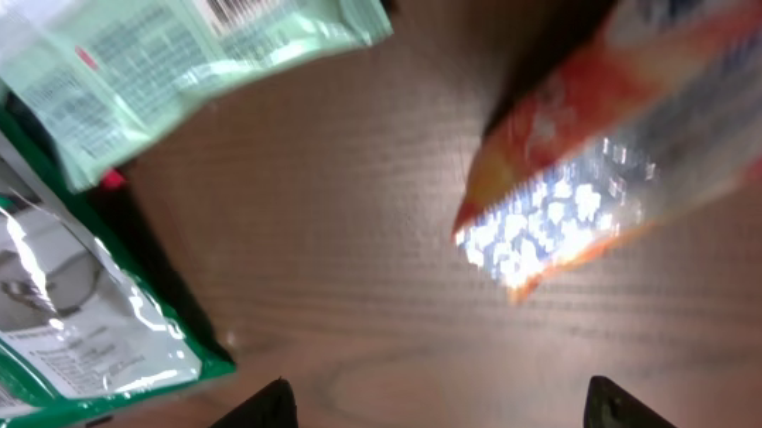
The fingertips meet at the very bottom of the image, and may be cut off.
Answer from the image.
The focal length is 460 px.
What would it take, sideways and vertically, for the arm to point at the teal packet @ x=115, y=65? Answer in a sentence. Shift 9 centimetres to the left and 7 centimetres up.
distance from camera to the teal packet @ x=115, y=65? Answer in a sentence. It's roughly 13 centimetres from the lens.
